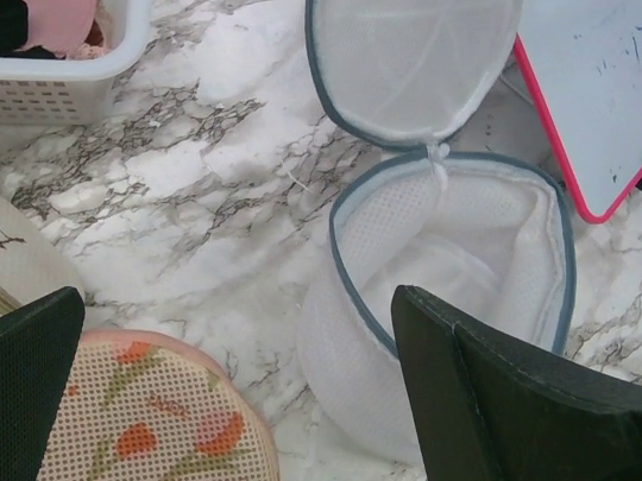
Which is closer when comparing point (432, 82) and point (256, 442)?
point (256, 442)

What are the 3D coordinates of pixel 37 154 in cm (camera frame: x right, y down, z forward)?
(-20.7, -6.2, 35.2)

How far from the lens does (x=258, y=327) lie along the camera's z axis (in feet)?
1.148

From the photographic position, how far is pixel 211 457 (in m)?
0.273

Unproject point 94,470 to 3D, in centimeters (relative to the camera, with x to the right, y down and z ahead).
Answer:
(-11.8, 12.1, 25.7)

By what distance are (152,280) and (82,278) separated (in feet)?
0.152

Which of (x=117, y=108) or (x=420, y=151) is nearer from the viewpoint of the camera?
(x=420, y=151)

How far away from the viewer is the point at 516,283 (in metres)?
0.337

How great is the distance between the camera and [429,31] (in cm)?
29.4

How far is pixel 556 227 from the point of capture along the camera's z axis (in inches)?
13.63

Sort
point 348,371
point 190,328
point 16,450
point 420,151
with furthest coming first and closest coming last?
point 190,328
point 420,151
point 348,371
point 16,450

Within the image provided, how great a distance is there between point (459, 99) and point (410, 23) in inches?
2.45

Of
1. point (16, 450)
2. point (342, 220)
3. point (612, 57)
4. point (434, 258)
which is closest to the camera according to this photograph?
point (16, 450)

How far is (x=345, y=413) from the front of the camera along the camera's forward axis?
27.8 cm

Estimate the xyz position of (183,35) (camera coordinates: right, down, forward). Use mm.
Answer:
(-118, -177, 429)

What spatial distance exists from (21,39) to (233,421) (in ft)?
0.844

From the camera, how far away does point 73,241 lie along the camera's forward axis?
1.103 feet

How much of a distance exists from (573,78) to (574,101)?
0.64 inches

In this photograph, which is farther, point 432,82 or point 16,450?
point 432,82

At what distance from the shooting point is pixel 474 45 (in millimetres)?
315

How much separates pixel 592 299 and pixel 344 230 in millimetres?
251

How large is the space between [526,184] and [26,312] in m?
0.312

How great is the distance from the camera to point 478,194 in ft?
1.107
